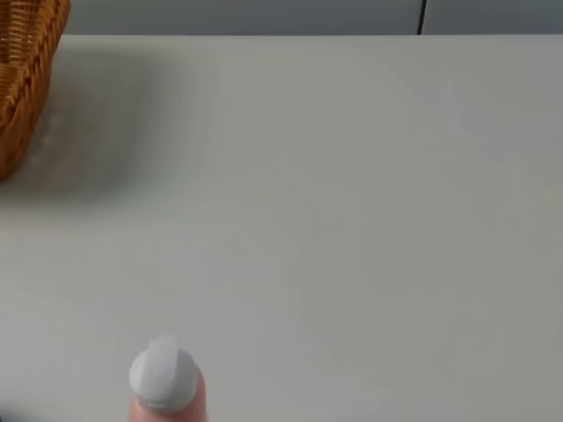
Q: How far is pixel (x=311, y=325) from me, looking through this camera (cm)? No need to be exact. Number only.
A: 44
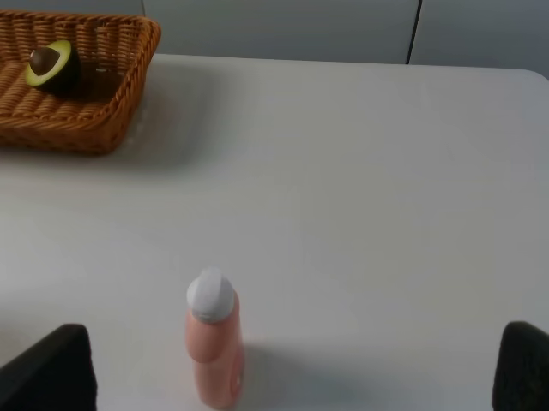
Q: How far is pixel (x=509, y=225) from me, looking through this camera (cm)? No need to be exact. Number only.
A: 47
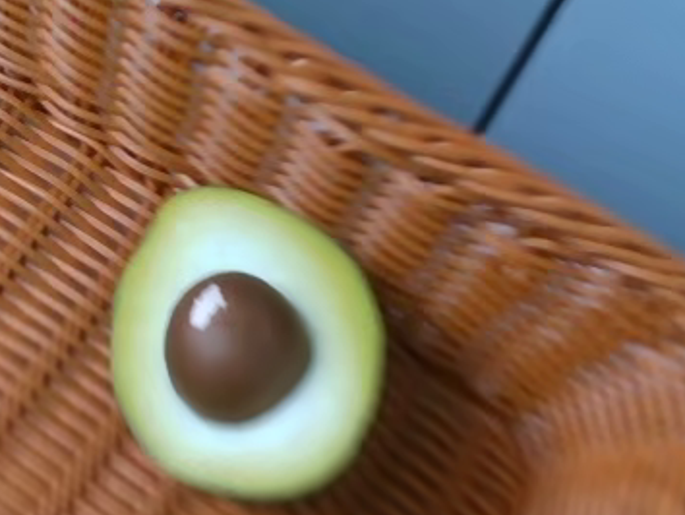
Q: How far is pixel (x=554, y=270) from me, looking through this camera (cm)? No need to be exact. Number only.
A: 28
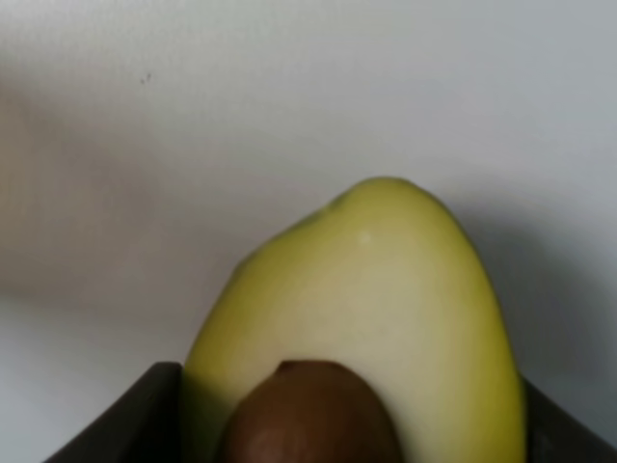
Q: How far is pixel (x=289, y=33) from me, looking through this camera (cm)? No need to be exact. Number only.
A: 11
